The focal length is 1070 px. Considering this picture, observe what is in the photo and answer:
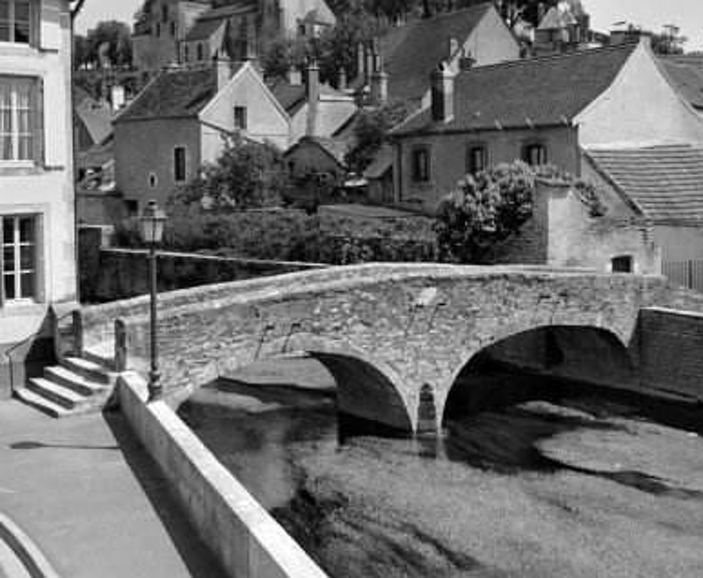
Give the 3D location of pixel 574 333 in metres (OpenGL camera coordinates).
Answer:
(5.26, -1.03, -25.44)

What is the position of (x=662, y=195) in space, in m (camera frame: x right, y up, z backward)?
(8.08, 2.44, -27.79)

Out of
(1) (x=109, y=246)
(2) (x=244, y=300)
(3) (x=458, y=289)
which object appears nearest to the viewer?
(2) (x=244, y=300)

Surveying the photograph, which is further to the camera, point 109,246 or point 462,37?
point 462,37

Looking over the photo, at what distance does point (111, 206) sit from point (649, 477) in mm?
32816

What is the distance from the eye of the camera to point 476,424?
881 inches

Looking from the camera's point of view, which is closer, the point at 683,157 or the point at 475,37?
the point at 683,157

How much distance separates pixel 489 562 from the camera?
48.0ft

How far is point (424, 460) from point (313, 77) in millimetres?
31776

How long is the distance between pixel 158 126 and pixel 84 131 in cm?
1554

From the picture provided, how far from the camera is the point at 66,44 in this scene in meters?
20.8

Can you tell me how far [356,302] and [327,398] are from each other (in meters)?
5.02

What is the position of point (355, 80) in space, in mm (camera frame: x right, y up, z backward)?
(213, 11873, -60406)

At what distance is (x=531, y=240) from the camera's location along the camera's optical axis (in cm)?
2635

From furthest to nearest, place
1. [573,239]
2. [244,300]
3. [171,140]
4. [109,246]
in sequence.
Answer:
1. [171,140]
2. [109,246]
3. [573,239]
4. [244,300]

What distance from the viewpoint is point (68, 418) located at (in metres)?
15.4

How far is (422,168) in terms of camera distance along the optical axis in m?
36.5

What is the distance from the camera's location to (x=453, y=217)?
27.0 m

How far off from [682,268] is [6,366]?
16351mm

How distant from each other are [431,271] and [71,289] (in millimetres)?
7072

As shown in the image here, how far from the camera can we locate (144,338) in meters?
17.1

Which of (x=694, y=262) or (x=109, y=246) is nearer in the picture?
(x=694, y=262)

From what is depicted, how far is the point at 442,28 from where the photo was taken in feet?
178
